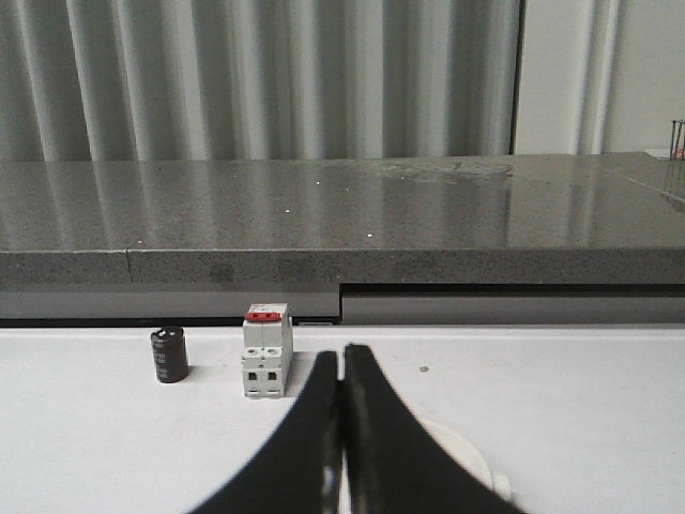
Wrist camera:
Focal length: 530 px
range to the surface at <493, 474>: 370mm
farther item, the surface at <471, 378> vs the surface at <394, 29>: The surface at <394, 29>
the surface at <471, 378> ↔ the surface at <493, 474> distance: 131mm
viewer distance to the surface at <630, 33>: 1014mm
